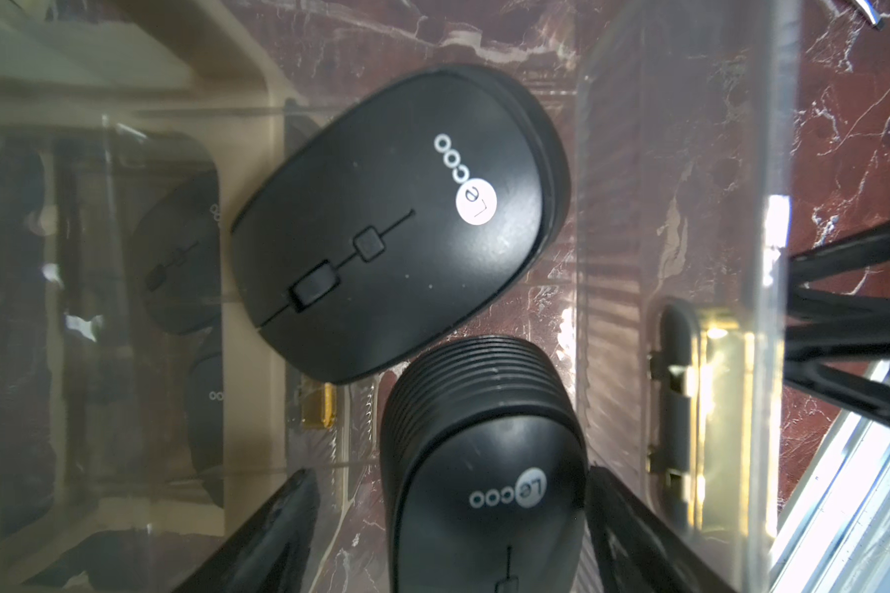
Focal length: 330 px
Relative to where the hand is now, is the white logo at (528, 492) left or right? right
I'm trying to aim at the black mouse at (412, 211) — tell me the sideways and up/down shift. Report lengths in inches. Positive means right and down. -0.4, -2.7
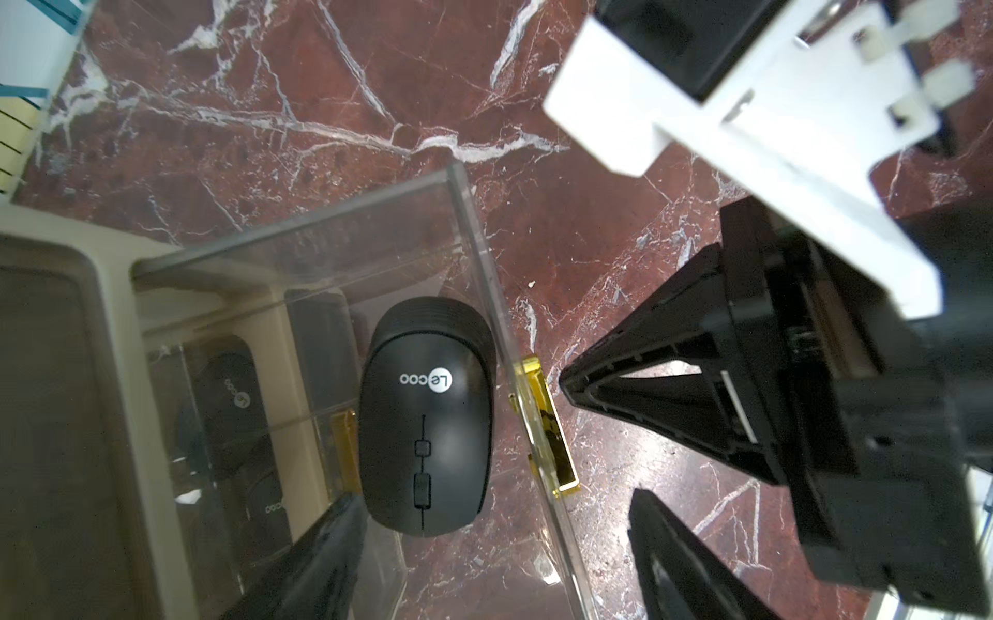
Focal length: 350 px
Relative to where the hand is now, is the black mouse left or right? left
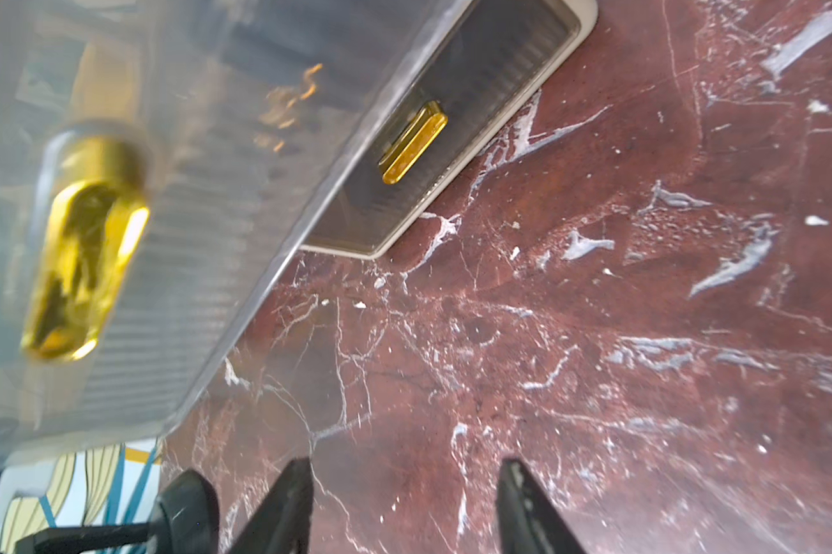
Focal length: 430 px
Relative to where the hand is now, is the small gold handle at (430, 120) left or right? right
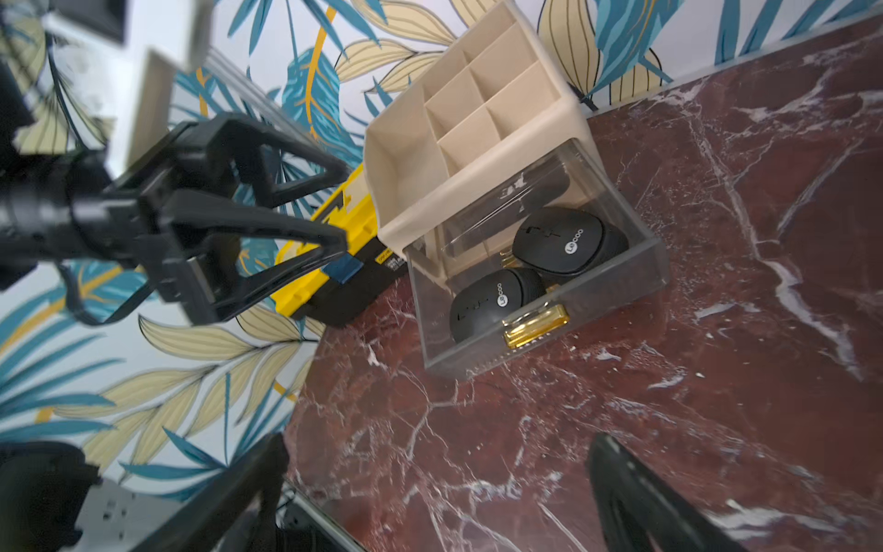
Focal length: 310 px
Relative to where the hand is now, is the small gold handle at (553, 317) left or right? right
